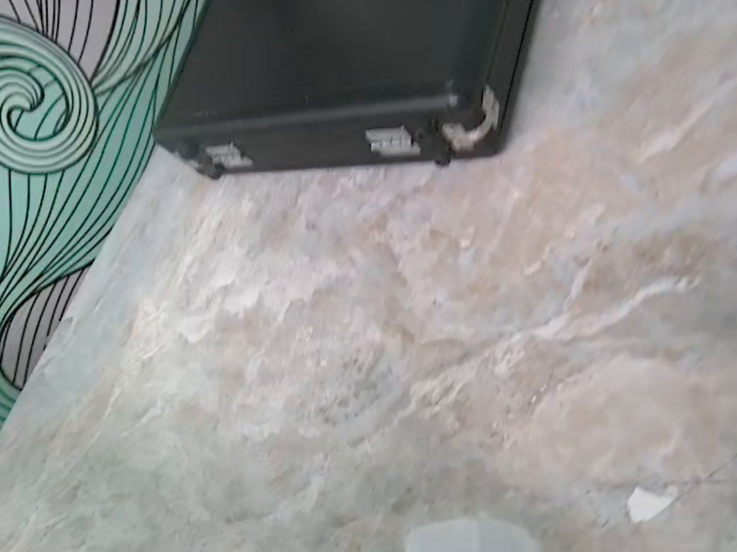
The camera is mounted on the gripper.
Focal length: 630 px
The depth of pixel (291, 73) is 48.3 cm.
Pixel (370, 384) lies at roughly 40.2 cm from the camera.
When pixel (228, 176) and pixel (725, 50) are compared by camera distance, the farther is pixel (228, 176).
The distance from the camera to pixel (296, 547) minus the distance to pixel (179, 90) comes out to -18.0 cm.
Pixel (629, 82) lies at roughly 39.1 cm from the camera.
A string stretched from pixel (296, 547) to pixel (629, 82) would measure 34.0 cm.
